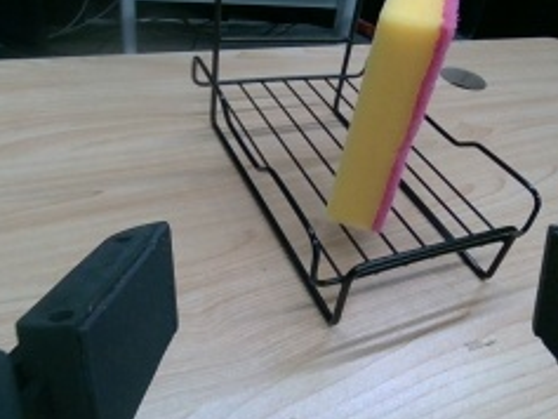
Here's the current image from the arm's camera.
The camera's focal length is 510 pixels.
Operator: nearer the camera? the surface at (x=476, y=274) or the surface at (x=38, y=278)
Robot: surface at (x=38, y=278)
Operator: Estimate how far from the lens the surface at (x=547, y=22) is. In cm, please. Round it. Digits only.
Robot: 137
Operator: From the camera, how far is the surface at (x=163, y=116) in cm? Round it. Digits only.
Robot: 38
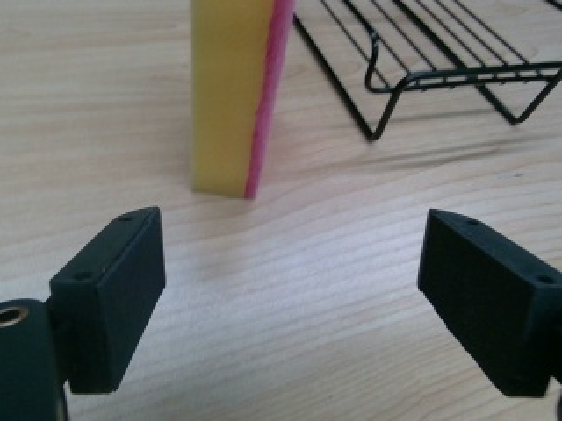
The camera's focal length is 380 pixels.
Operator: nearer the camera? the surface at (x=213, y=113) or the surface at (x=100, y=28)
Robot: surface at (x=213, y=113)
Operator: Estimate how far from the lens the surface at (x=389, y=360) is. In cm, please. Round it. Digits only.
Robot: 15
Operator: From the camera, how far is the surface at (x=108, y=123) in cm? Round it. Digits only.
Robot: 20
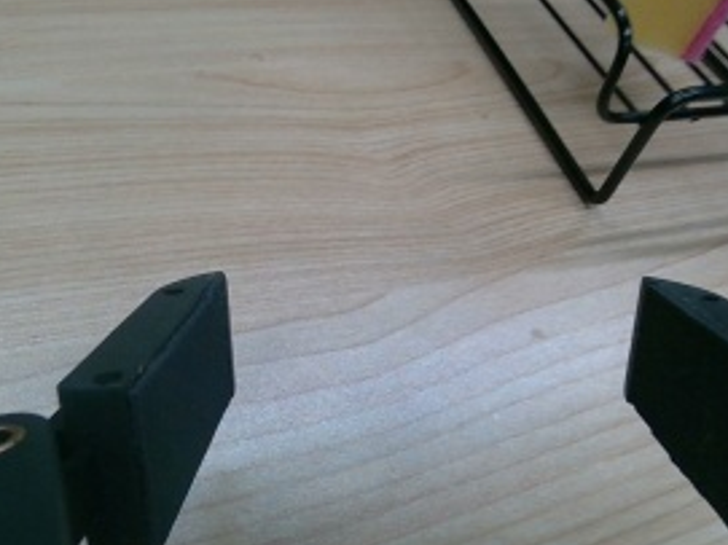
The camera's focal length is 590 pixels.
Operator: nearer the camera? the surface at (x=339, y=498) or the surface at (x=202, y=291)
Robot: surface at (x=202, y=291)
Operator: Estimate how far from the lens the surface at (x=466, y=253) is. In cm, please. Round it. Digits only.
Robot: 17
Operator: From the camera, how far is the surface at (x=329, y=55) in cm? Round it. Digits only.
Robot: 21
